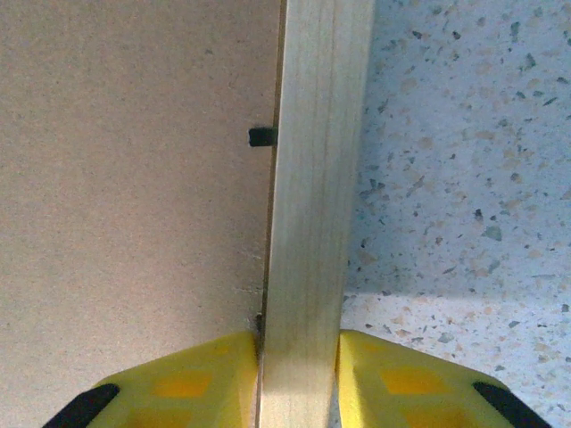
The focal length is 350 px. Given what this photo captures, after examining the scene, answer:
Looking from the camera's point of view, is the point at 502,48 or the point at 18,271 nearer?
the point at 502,48

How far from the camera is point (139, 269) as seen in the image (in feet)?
0.369

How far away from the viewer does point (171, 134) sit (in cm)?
10.3

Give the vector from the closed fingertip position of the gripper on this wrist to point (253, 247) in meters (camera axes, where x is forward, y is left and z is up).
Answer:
(0.015, 0.012, 0.025)

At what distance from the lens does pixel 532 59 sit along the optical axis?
0.090m

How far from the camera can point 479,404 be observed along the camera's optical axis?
0.056 meters

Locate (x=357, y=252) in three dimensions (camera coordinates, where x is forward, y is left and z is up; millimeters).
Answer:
(106, -21, -11)

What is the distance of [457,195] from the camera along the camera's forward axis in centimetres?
9.9

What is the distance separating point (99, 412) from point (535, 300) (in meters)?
0.114

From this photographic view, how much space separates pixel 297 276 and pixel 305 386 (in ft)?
0.096

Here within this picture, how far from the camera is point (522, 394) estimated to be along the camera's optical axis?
0.109 m

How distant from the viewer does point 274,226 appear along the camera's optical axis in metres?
0.084

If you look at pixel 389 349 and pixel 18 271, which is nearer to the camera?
pixel 389 349

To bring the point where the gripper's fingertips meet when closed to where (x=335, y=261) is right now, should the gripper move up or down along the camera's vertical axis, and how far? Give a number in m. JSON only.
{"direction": "up", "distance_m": 0.024}

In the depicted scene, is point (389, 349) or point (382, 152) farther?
point (382, 152)

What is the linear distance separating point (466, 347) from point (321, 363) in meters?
0.051

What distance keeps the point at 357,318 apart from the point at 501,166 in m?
0.061

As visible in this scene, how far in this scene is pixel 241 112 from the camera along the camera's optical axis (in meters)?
0.100

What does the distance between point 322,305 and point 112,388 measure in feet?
0.157

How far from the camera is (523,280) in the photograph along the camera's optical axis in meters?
0.102

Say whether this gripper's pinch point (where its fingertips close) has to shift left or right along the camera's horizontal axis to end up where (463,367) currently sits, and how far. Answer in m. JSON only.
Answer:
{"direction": "right", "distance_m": 0.034}

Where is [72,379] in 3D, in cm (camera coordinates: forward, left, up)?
(12.2, 7.6, -5.7)

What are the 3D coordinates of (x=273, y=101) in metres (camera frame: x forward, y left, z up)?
(0.099, 0.004, 0.033)

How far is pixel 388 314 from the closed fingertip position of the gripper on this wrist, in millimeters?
34

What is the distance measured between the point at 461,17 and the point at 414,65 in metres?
0.016
